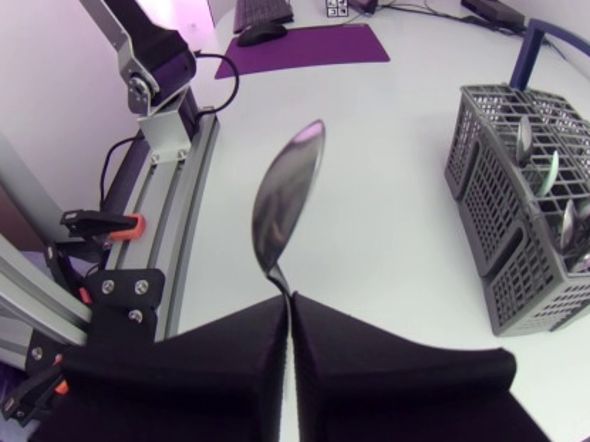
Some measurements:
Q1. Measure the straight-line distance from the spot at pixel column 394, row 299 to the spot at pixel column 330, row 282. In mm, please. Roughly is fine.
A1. ~62 millimeters

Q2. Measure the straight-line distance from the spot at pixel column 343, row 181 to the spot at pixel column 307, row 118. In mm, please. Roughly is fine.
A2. ~140 millimeters

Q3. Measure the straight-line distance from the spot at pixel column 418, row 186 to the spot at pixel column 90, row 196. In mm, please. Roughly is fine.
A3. ~1557 millimeters

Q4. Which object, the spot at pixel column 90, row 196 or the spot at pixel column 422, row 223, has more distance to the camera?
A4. the spot at pixel column 90, row 196

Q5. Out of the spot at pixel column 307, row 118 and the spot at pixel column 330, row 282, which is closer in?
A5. the spot at pixel column 330, row 282

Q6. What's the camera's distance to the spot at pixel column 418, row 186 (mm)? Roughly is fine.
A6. ~354 millimeters

